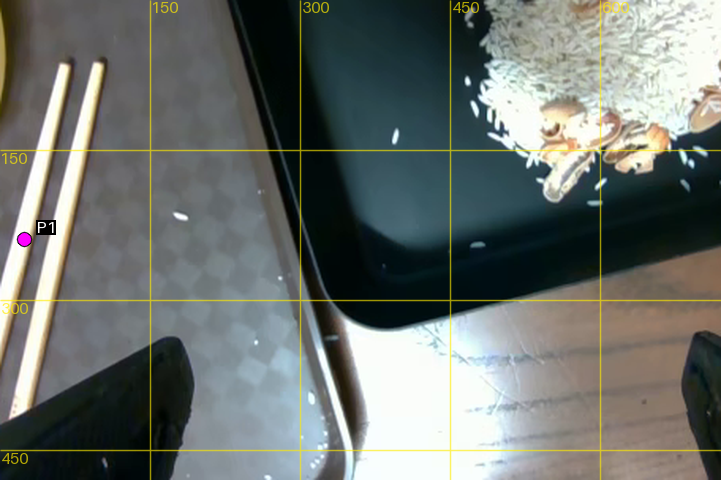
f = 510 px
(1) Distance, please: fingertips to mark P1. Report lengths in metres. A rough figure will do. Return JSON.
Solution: {"estimate_m": 0.25}
